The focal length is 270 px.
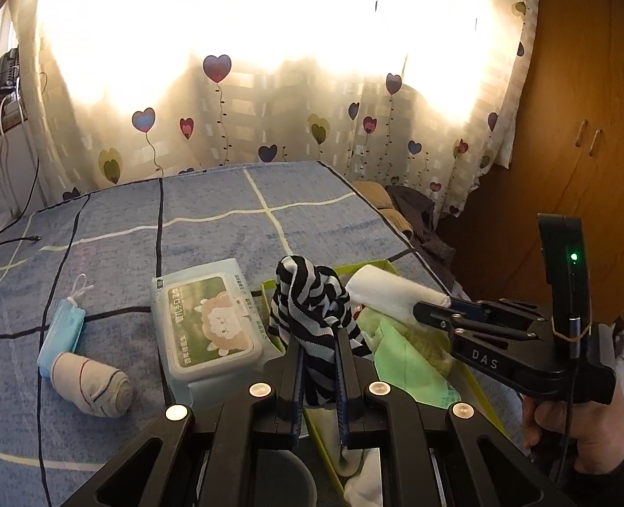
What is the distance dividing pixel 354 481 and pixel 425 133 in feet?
2.872

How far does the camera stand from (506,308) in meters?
0.190

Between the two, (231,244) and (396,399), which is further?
(231,244)

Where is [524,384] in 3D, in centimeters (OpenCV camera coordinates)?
(11.7, 7.0, 10.2)

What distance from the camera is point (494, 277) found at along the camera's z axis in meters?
0.851

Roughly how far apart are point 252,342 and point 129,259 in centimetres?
23.9

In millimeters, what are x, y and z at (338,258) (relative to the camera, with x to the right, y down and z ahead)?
(34, 6, 355)

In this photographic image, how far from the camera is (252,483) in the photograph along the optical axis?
0.152ft

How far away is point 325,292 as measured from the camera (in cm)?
12.6

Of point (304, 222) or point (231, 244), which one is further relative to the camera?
point (304, 222)

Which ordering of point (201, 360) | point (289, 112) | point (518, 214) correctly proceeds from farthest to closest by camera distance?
point (518, 214), point (289, 112), point (201, 360)

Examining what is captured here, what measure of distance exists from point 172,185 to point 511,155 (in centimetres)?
99.1

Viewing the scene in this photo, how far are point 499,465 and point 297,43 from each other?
2.168 feet

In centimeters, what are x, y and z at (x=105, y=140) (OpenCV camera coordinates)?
(-39.5, -22.4, 37.8)

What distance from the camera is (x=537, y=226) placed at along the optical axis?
0.668 metres

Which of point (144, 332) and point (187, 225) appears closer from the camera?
point (144, 332)

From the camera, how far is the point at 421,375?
0.608ft

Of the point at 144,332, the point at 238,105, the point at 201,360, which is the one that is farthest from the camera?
the point at 238,105

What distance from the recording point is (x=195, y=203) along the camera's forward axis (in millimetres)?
402

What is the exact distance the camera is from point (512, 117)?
2.065ft

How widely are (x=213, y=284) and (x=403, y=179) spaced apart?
2.731ft

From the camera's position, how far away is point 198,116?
0.498m

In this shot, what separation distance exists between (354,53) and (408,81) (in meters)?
0.220
